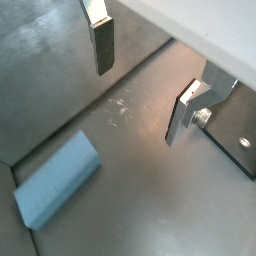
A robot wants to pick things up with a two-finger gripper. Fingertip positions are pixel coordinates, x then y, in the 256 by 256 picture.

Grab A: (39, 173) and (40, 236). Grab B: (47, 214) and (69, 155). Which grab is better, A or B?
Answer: A

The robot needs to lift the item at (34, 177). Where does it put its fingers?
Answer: [[46, 157], [72, 214]]

